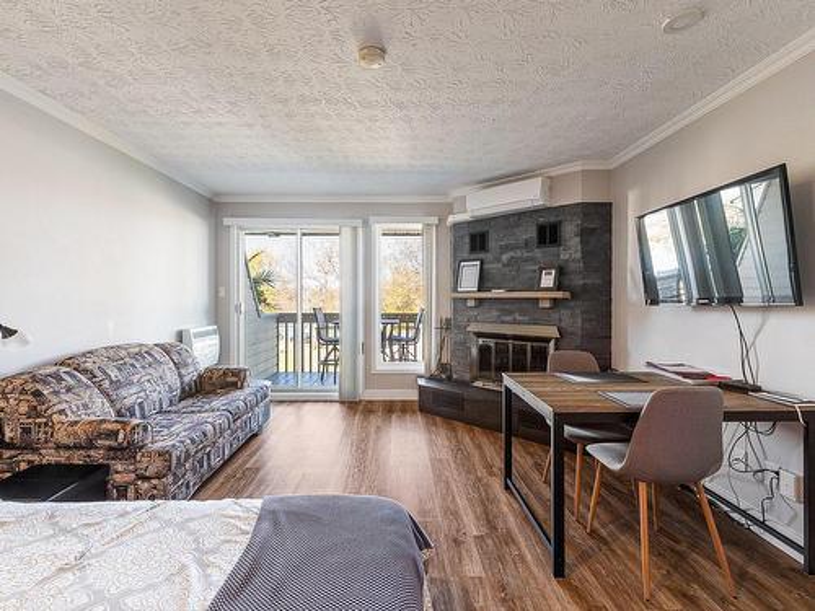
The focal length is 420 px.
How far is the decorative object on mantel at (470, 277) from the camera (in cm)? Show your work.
Edge pixels: (469, 259), (469, 292)
Real span ~ 35.4 cm
Span in pixels = 292 - 259 = 33 px
Distance from the camera = focal length * real span / span in pixels = 420 * 35.4 / 33 = 450.5 cm
